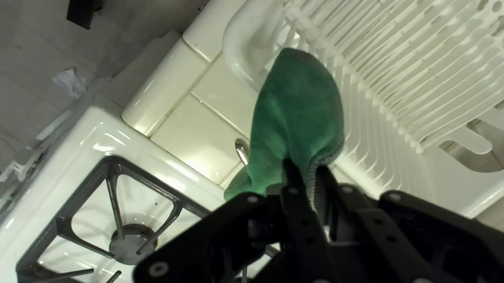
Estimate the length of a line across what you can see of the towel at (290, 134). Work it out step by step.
Real size: about 5.0 cm
Endpoints: (252, 121), (340, 152)
Size in pixels = sqrt((340 - 252)^2 + (152 - 121)^2) = 93 px
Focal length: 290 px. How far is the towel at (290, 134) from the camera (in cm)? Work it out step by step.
Depth = focal length * real size / size in pixels = 290 * 5.0 / 93 = 15.6 cm
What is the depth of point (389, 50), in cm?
34.9
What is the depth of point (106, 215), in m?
0.45
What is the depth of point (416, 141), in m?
0.40
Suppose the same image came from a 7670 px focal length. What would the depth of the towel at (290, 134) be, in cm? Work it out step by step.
Depth = focal length * real size / size in pixels = 7670 * 5.0 / 93 = 412.4 cm
